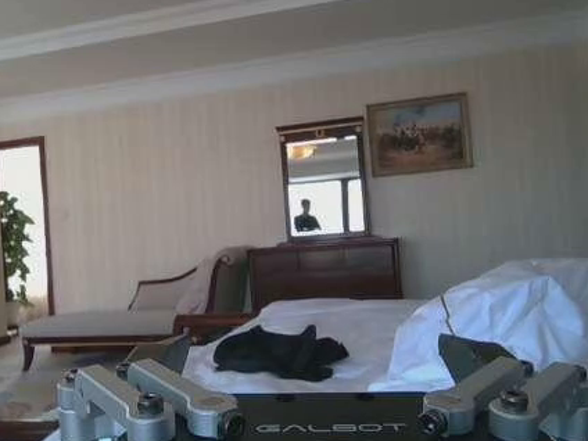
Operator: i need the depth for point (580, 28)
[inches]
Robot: Around 163.6 in
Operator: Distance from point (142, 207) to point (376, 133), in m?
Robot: Around 2.169 m
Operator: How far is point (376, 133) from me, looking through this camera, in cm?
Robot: Around 447.2 cm
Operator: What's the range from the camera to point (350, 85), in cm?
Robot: Around 453.2 cm
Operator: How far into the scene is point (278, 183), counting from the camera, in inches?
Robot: Around 183.1 in
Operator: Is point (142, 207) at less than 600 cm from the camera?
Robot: Yes
